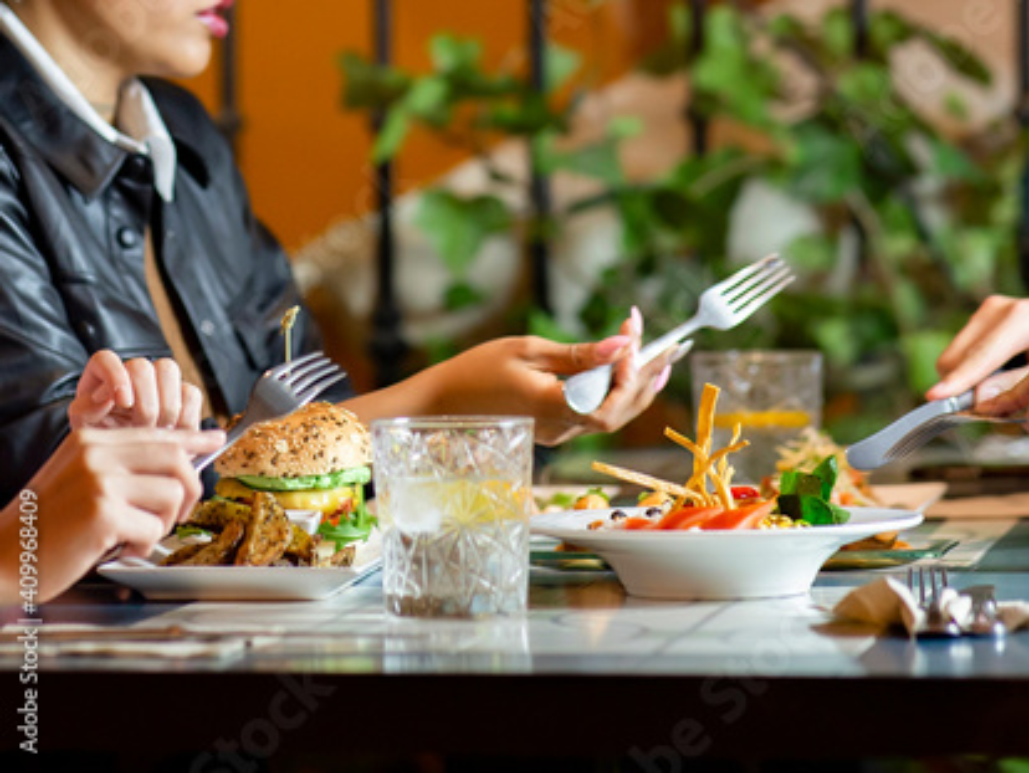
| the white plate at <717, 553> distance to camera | 174.1 cm |
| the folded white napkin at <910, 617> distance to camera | 160.4 cm |
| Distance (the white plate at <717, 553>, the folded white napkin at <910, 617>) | 18.1 cm |
